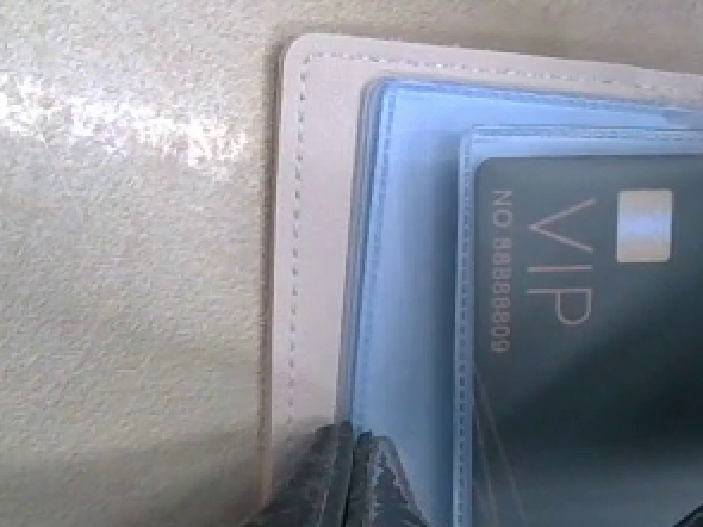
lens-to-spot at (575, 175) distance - 138 millimetres
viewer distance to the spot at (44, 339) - 126 millimetres
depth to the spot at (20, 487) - 126 millimetres
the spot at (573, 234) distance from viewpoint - 139 millimetres
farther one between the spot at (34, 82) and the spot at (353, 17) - the spot at (353, 17)
